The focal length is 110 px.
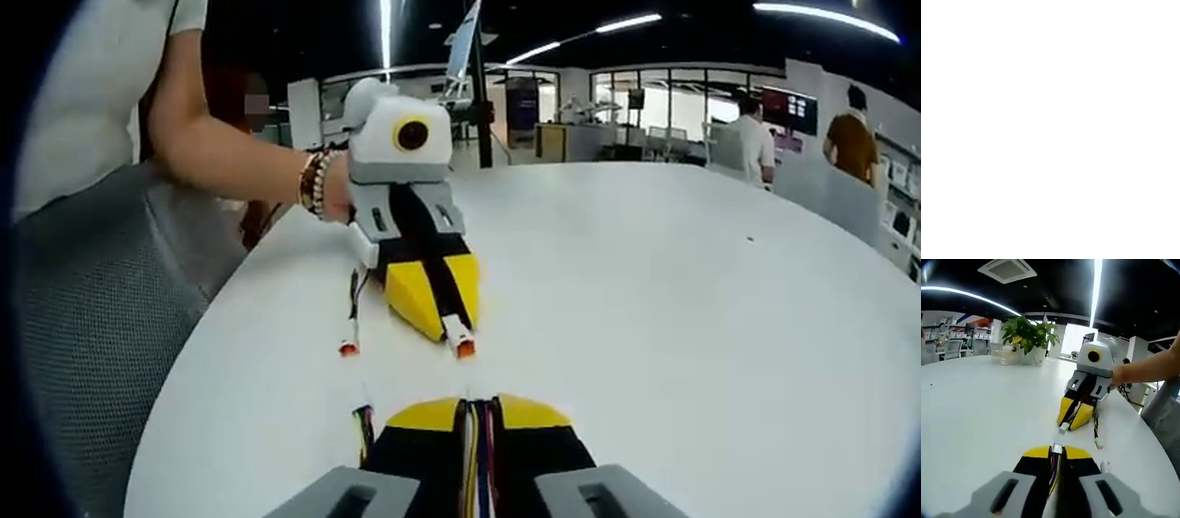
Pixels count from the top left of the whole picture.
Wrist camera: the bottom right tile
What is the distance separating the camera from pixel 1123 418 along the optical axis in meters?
0.223

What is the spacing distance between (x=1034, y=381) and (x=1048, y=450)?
299mm

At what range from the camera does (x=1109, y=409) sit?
0.864ft

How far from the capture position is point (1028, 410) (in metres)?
0.202

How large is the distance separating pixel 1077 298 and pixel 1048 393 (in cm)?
416.1

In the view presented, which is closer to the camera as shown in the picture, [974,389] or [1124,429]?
[1124,429]

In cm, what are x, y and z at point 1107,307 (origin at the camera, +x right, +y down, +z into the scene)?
(186.8, -282.0, 278.8)

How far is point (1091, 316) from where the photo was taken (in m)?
3.438

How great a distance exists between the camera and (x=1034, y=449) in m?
0.096

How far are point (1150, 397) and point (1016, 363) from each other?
368.5cm

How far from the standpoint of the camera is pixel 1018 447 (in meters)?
0.115

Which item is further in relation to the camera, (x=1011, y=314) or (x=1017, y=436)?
(x=1011, y=314)

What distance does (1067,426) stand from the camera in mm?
162

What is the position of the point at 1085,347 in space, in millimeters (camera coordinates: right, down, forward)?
(68, -82, 206)

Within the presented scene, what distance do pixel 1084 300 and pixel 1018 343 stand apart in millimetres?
3879

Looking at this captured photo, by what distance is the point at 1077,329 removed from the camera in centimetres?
504.6

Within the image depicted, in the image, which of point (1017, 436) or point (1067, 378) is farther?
point (1067, 378)
